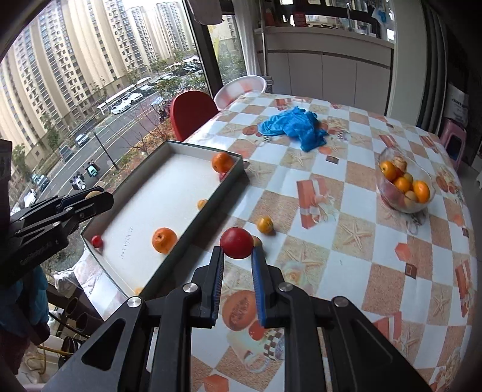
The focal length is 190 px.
Point column 305, row 61 or the small red fruit at column 237, row 241, farther from camera?
Options: point column 305, row 61 | the small red fruit at column 237, row 241
=> point column 305, row 61
How far off is the small red fruit at column 237, row 241 from the blue cloth at column 294, row 127?
Options: 3.7 in | 24.7 in | 13.1 in | 7.0 in
=> 13.1 in
The blue cloth at column 294, row 127 is how far from the camera?
Options: 6.7 in | 14.1 in
=> 14.1 in
